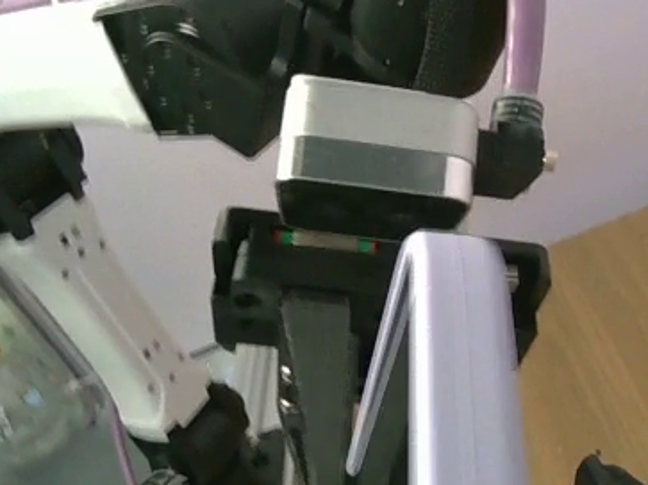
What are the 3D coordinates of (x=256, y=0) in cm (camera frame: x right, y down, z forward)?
(-2.6, -9.6, 28.3)

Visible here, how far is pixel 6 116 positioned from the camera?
0.388 metres

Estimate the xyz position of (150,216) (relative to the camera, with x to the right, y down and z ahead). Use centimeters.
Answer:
(-20.4, -3.0, 85.4)

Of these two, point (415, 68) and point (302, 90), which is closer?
point (302, 90)

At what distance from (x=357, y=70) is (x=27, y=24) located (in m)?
0.179

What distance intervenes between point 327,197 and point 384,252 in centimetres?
5.0

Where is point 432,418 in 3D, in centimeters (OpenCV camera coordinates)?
(1.2, 1.9, 7.4)

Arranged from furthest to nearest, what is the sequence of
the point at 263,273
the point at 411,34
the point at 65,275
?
1. the point at 65,275
2. the point at 411,34
3. the point at 263,273

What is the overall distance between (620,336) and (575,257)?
0.487ft

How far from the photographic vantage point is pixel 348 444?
17.7 cm

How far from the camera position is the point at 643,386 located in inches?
21.86

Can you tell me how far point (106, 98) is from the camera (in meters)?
0.329

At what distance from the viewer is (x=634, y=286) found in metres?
0.664

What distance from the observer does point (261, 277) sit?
196mm

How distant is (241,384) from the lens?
841 millimetres

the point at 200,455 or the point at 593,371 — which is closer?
the point at 200,455

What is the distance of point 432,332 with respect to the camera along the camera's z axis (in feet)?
0.266

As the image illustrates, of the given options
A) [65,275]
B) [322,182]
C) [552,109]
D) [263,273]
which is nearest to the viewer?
[322,182]

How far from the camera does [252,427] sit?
2.488ft

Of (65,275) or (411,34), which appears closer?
(411,34)

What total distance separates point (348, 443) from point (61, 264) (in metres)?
0.355

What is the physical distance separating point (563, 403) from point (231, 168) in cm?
45.3

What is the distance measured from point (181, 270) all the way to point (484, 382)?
834 mm
